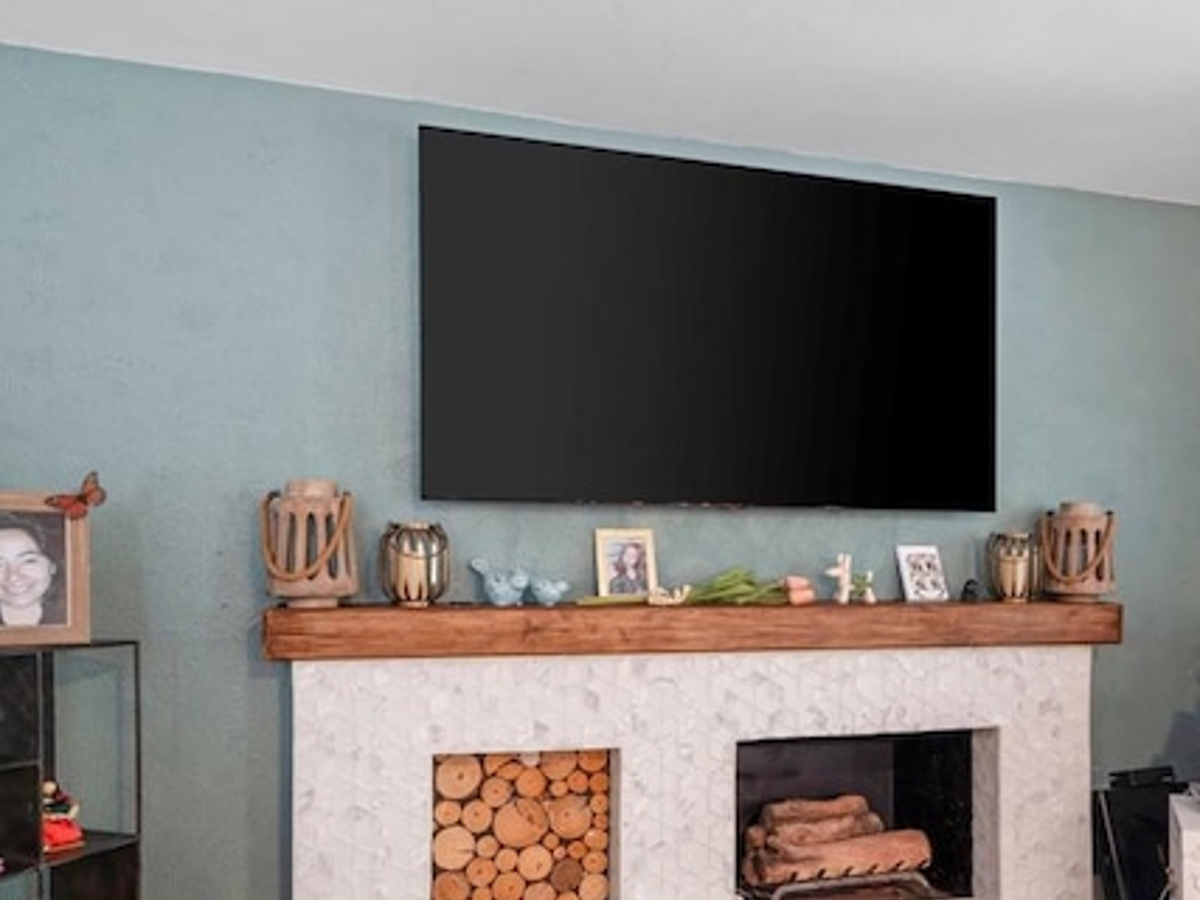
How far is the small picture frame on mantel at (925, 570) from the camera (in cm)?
307.6
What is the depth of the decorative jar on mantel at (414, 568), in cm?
251.6
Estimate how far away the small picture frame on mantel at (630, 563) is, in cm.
281.2
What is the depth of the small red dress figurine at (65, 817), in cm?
220.8
